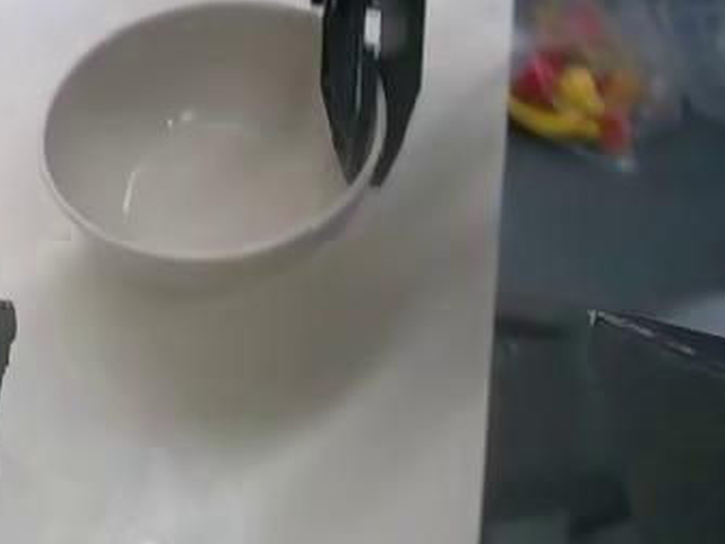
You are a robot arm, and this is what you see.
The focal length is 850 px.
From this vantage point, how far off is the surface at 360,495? 0.294 m.
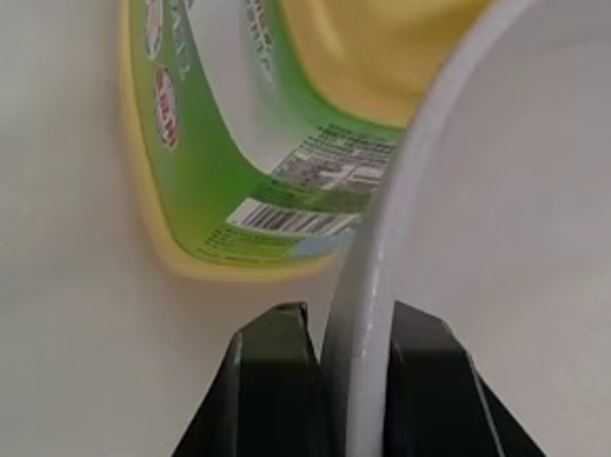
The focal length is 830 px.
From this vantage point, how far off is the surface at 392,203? 0.079 m.
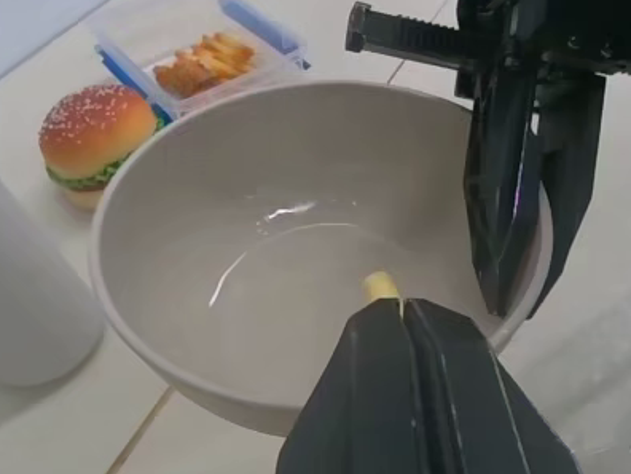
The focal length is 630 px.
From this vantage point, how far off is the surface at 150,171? 0.193 m.
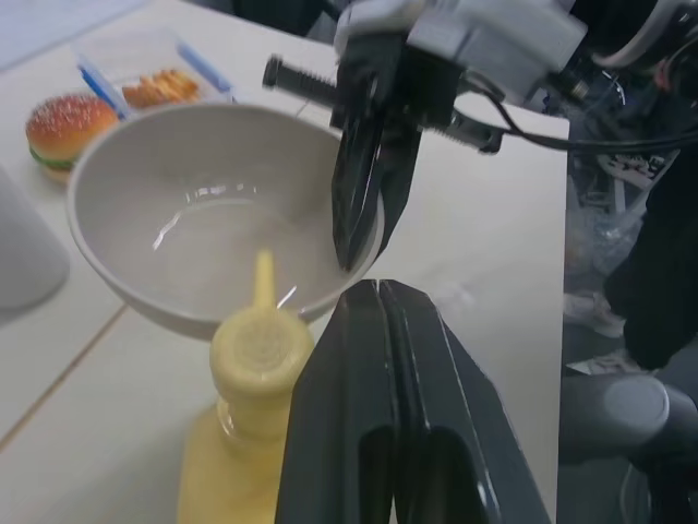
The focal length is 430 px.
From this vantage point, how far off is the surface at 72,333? 0.322 m.
